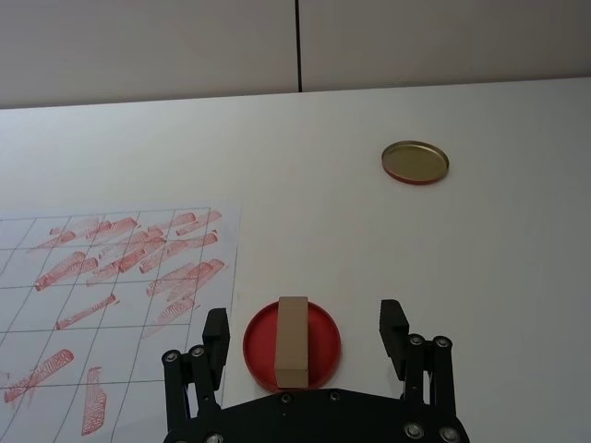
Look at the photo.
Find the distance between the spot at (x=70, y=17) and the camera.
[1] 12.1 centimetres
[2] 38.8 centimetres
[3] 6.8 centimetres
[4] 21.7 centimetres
[2] 38.8 centimetres
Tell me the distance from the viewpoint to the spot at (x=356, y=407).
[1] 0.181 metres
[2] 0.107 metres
[2] 0.107 metres
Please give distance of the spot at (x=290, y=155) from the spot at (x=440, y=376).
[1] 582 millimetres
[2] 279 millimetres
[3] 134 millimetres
[2] 279 millimetres
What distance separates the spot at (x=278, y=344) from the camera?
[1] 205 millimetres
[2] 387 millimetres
[1] 205 millimetres
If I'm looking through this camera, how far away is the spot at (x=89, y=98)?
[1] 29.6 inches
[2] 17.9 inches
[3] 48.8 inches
[2] 17.9 inches
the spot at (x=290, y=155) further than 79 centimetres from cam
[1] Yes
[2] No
[2] No
